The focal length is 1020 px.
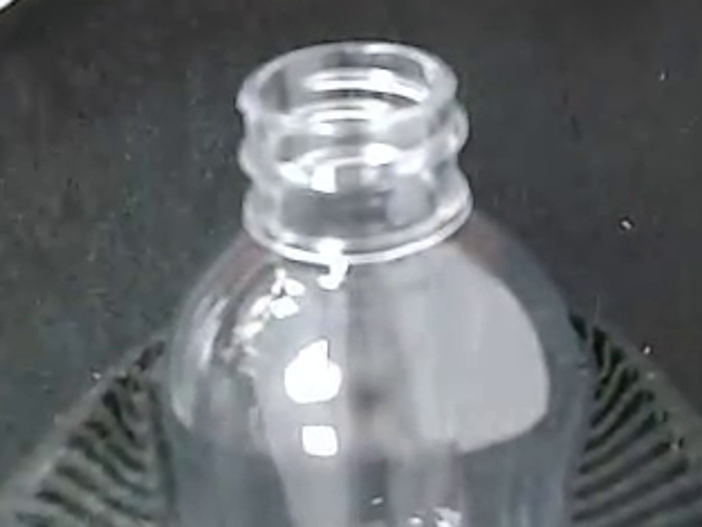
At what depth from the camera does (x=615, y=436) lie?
10.7cm

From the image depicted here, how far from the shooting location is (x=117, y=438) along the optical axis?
113mm

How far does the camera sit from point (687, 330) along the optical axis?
0.555 ft

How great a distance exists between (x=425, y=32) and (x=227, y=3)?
0.033 metres

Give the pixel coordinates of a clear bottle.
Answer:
(353, 169)

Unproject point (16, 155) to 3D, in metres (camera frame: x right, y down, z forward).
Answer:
(-0.053, -0.017, 0.168)

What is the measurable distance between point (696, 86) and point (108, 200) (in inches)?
3.94

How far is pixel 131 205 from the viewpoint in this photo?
16.8cm

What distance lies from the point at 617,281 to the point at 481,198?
0.027m

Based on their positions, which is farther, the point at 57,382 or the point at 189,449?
the point at 57,382

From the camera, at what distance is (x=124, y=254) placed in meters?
0.168

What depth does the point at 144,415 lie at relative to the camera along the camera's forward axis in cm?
11.8

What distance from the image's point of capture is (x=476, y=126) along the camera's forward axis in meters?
0.169

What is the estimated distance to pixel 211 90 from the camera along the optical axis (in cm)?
16.9

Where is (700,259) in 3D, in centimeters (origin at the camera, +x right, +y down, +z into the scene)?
(5.9, -0.1, 16.9)

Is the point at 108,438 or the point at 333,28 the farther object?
the point at 333,28

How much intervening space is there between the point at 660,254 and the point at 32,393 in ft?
0.345
